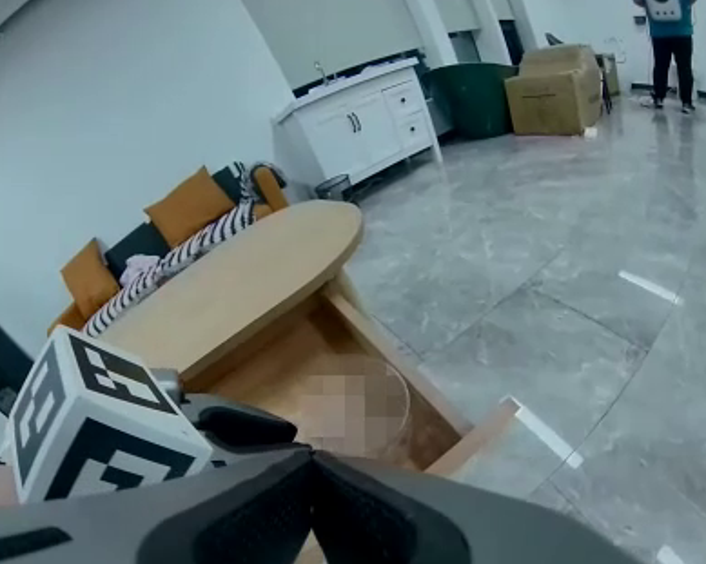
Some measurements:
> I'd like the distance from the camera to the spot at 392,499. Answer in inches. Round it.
approximately 3 inches
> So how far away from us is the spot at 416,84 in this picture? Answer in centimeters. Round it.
approximately 183 centimeters
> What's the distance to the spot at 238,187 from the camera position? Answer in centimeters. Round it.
approximately 183 centimeters
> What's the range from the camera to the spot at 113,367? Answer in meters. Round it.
approximately 0.10 meters
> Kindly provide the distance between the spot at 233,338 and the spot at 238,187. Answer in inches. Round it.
approximately 73 inches
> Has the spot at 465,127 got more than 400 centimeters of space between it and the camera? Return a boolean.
false
